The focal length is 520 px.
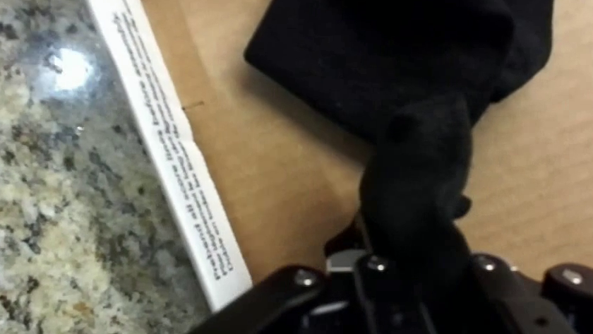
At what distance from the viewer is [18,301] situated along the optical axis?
20.0 centimetres

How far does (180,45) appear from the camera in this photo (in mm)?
193

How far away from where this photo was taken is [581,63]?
17.9 cm

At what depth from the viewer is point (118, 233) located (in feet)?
0.65

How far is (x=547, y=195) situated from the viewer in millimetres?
181

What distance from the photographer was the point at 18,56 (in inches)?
7.94

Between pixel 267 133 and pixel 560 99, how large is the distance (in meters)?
0.10

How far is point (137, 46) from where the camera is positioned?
17.5 cm

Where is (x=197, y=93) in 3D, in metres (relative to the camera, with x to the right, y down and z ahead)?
(-0.036, -0.027, 0.192)

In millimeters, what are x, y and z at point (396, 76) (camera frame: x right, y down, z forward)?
(35, -31, 180)

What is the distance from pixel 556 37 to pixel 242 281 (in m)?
0.14

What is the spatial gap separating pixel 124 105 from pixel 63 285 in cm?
7.3

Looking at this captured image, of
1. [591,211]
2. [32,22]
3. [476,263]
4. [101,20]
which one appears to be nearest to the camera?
[476,263]

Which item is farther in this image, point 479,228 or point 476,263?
point 479,228

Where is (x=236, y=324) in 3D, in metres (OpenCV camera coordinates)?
(-0.012, 0.032, 0.103)

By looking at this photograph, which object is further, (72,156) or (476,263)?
(72,156)

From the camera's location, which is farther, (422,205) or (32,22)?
(32,22)

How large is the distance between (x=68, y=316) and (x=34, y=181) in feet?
0.17

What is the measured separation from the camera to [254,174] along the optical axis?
19.0 cm

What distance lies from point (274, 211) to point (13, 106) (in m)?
0.11

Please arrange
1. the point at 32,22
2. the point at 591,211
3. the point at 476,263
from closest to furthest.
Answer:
the point at 476,263, the point at 591,211, the point at 32,22

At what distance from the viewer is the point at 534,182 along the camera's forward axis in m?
0.18

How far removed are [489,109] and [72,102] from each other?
153 millimetres
